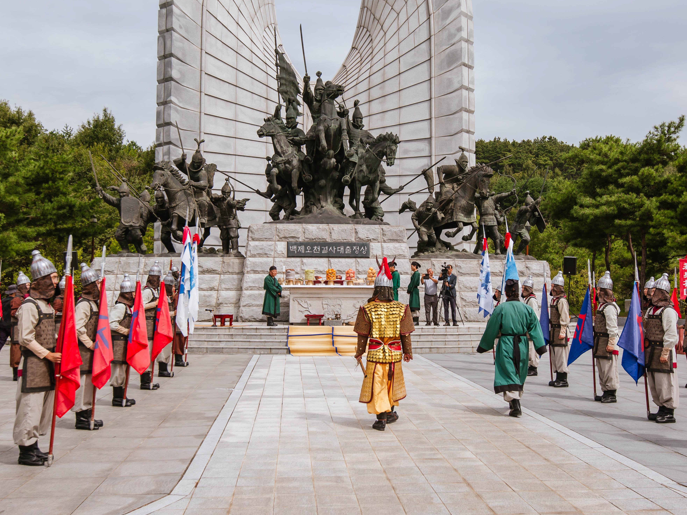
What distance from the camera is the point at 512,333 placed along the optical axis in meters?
7.25

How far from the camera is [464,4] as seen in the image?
89.1 feet

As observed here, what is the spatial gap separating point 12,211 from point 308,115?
15428 mm

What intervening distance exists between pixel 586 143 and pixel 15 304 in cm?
3421

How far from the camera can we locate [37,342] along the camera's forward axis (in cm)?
512

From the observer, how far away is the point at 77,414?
6.49 m

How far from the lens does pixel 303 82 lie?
75.0ft

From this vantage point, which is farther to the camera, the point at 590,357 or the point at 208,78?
the point at 208,78

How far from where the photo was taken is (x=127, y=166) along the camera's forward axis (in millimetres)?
43788

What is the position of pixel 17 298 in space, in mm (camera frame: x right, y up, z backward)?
(-5977, -753, -10631)

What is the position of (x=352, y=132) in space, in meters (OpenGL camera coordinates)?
(0.29, 4.04, -19.04)

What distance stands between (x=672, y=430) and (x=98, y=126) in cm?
5070

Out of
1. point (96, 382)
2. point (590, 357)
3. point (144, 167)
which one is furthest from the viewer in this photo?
point (144, 167)

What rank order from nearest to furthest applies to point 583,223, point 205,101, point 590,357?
point 590,357 < point 205,101 < point 583,223

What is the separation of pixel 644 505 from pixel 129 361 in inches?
235

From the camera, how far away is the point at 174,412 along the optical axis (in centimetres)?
738

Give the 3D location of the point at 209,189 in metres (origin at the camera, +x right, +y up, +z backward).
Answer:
(-4.45, 2.26, -19.44)

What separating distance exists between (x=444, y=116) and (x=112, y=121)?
34.1 m

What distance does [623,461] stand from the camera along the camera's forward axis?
5327 mm

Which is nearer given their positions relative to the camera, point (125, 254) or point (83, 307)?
point (83, 307)

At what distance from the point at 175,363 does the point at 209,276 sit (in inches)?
240

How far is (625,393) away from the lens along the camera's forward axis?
30.4ft

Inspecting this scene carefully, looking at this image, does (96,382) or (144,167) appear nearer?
(96,382)
